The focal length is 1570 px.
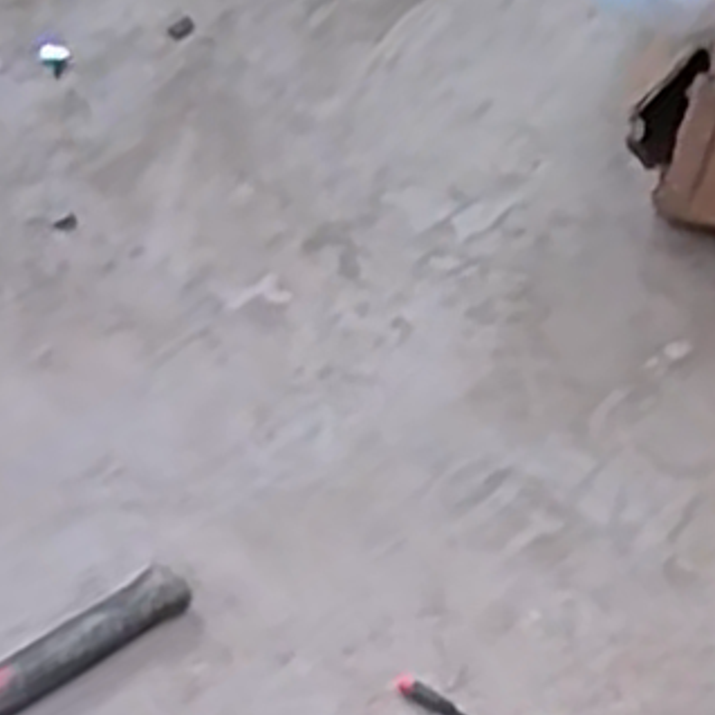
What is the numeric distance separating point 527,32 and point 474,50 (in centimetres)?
4.3

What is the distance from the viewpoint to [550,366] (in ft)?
3.065

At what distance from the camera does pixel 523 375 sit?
93.3 centimetres

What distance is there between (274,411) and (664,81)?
1.012ft

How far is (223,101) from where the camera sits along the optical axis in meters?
1.063

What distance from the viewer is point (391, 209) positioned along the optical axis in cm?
100.9

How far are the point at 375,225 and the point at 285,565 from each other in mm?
248

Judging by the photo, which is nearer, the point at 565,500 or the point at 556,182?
the point at 565,500

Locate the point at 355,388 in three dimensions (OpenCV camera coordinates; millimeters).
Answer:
(-1, 19, 933)

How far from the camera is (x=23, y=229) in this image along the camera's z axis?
1.002 meters

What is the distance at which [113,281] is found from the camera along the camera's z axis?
3.218ft

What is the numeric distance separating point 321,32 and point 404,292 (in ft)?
0.760

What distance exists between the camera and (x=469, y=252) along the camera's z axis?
986 mm

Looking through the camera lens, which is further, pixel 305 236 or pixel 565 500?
pixel 305 236

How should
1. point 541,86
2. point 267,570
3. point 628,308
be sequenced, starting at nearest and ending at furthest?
point 267,570 < point 628,308 < point 541,86

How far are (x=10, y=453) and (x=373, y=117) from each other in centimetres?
33.6

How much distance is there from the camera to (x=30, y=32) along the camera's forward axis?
3.567 ft

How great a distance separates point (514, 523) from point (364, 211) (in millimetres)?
240

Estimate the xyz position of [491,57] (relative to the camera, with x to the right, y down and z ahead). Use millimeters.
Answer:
(93, -208, 1084)

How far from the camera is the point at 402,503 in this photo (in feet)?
2.901

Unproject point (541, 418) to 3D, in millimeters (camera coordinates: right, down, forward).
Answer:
(107, 35, 916)

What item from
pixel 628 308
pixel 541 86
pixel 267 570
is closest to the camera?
pixel 267 570
